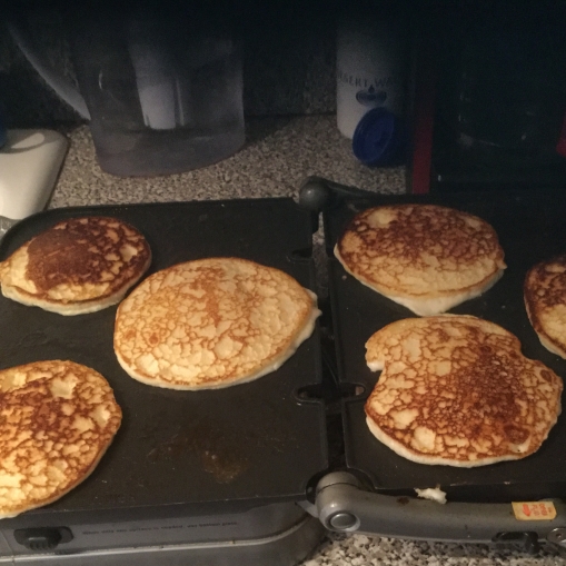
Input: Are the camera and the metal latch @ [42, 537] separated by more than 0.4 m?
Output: Yes.
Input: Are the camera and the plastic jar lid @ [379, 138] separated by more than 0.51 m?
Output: Yes.
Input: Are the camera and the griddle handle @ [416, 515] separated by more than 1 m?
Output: No.
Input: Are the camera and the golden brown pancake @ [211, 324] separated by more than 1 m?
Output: No.
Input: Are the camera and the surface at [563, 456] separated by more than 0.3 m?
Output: Yes.
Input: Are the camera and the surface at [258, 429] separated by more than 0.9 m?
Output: No.
